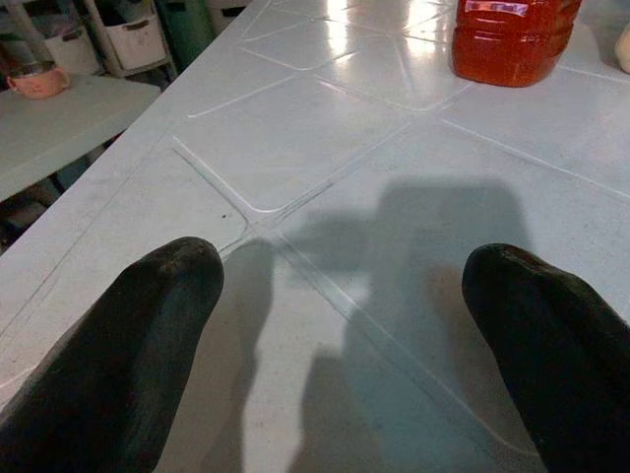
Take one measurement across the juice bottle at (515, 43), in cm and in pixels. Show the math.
Physical size ≈ 5.8 cm
Opposite edges: (451, 43), (567, 43)
Size in the image = 567 - 451 = 116 px
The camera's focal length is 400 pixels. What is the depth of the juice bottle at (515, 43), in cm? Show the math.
Depth = focal length · physical size / size in the image = 400 · 5.8 / 116 = 20.0 cm
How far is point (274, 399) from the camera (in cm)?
10.1
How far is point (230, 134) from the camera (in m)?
0.213
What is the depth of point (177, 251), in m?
0.087
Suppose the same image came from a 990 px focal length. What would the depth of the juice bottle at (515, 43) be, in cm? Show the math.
Depth = focal length · physical size / size in the image = 990 · 5.8 / 116 = 49.5 cm
